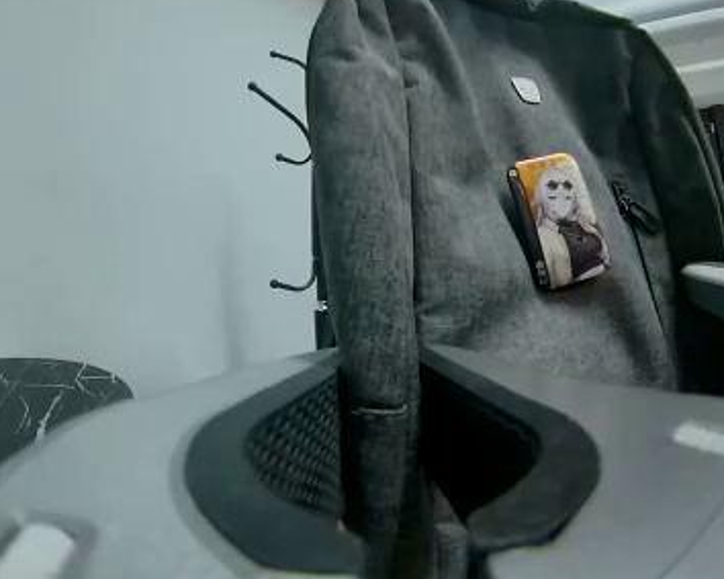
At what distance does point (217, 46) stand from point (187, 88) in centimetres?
27.6

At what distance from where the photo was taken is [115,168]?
0.92m

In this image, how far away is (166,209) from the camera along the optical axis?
1.09 metres

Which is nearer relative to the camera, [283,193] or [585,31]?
[585,31]

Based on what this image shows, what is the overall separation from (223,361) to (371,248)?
1.44 m

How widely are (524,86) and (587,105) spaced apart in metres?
0.06

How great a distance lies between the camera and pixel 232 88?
115.9 centimetres

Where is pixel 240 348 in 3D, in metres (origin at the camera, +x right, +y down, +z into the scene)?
(-0.545, 0.282, 1.404)

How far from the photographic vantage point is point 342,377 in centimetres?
10.0

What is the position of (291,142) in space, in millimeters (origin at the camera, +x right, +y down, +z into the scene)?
(-376, -736, 1436)

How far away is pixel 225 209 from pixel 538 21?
1348 millimetres

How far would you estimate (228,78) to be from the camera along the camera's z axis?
44.51 inches

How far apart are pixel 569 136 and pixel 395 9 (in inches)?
5.14

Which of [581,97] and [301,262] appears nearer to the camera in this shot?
[581,97]

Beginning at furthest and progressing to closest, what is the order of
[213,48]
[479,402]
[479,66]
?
[213,48] → [479,66] → [479,402]

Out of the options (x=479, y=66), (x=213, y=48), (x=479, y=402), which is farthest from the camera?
(x=213, y=48)

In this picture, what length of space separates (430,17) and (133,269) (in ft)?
4.24

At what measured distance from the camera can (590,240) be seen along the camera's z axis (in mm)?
136

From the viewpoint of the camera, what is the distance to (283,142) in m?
1.41

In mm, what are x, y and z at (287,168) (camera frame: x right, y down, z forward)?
(-386, -590, 1447)

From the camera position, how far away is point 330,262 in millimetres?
102

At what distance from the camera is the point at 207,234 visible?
1.23m

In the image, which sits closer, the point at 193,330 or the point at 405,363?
the point at 405,363
